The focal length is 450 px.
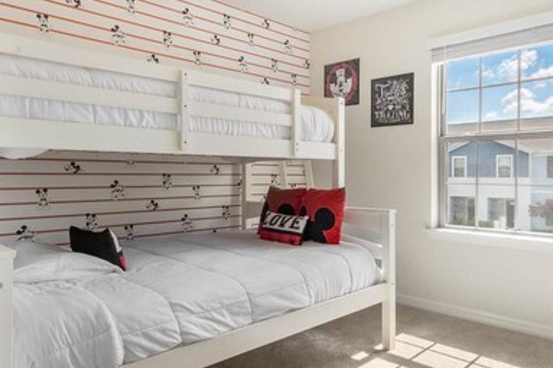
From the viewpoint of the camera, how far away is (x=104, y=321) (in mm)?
1441

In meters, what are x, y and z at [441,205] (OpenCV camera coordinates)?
(1.21, 0.16, 3.19)

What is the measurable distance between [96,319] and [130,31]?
212 centimetres

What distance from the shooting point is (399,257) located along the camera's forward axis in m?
3.38

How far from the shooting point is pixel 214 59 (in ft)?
11.1

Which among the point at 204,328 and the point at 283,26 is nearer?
the point at 204,328

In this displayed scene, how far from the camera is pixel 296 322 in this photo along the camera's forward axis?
6.63 ft

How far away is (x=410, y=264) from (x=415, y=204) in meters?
0.46

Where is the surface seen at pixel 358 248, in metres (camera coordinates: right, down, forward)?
(0.48, 0.37, 2.51)

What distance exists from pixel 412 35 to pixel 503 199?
1.37m

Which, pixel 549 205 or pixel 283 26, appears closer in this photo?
pixel 549 205

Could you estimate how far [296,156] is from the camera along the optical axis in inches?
98.2

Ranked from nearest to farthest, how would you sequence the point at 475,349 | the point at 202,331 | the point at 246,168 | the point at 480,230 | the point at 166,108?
1. the point at 202,331
2. the point at 166,108
3. the point at 475,349
4. the point at 480,230
5. the point at 246,168

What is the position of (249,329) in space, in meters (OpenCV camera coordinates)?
(-0.10, 0.59, 1.82)

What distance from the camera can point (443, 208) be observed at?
3170mm

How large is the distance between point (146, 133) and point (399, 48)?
7.29ft

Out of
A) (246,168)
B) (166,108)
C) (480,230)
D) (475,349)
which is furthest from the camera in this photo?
(246,168)

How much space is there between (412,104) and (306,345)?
1880 millimetres

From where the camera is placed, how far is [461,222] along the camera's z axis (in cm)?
310

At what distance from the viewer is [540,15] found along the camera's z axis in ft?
8.39

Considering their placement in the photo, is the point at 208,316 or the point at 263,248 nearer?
the point at 208,316

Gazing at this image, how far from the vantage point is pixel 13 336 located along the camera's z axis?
129 centimetres

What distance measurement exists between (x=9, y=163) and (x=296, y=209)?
160 centimetres
